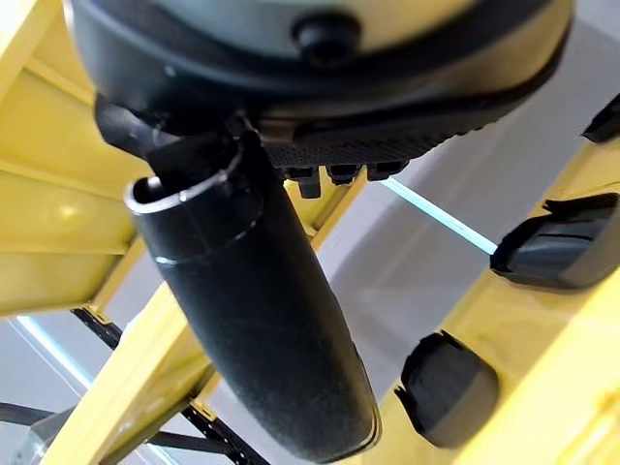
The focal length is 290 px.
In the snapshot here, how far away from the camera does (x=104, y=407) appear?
33.3 centimetres

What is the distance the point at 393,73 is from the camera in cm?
4.9

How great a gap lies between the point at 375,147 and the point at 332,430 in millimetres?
78

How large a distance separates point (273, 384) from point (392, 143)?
6.4cm

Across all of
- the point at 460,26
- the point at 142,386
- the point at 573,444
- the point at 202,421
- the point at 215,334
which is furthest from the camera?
the point at 202,421

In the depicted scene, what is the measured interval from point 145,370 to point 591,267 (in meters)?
0.52

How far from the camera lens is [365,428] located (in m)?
0.09

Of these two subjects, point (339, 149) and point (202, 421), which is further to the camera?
point (202, 421)

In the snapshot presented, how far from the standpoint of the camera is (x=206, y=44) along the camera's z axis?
4.4 centimetres

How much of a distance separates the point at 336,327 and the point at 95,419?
0.41 m

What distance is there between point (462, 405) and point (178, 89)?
433mm

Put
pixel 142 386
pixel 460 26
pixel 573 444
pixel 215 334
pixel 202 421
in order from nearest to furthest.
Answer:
1. pixel 460 26
2. pixel 215 334
3. pixel 573 444
4. pixel 142 386
5. pixel 202 421

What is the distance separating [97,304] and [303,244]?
0.94 m

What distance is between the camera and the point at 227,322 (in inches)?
2.53

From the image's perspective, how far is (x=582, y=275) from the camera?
0.35 metres

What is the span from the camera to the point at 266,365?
70 mm

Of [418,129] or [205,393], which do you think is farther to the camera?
[205,393]

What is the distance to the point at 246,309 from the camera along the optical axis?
0.06m

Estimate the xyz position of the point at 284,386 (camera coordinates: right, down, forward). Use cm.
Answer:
(-0.6, 3.7, 7.3)

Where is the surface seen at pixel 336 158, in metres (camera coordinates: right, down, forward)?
(0.007, -0.020, 0.073)

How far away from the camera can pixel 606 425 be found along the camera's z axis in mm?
242

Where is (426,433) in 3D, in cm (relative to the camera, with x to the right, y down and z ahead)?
(15.0, 24.7, 37.1)
